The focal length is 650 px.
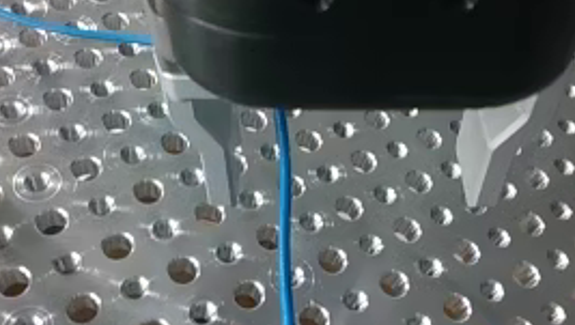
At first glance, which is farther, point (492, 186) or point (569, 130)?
point (569, 130)

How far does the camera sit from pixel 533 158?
0.779 ft

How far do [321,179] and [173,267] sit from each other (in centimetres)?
5.6

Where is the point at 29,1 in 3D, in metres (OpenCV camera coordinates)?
(-0.092, -0.057, 0.236)

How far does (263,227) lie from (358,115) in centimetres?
5.8

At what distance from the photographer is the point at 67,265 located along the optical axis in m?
0.18

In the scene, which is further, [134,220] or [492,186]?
[134,220]

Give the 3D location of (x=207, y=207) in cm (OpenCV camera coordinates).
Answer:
(-2.5, 1.4, 20.2)

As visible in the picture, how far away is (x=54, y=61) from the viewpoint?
22.3cm

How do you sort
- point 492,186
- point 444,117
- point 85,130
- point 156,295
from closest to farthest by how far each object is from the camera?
point 492,186
point 156,295
point 85,130
point 444,117

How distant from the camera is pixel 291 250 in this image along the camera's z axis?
199 millimetres

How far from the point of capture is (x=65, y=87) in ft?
0.71

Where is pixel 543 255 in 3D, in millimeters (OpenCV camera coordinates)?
(85, 31, 215)

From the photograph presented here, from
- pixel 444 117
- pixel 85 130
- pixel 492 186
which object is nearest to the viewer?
pixel 492 186

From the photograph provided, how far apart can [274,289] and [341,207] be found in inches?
1.49

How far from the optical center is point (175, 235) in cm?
19.6

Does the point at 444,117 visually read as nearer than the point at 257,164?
No

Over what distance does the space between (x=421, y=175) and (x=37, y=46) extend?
0.454 feet

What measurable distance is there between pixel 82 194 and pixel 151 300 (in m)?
0.04

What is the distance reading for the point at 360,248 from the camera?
20.4cm

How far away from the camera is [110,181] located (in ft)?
0.66

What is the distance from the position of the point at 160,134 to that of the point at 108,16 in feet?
0.18

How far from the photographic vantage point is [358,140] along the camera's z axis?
8.95 inches
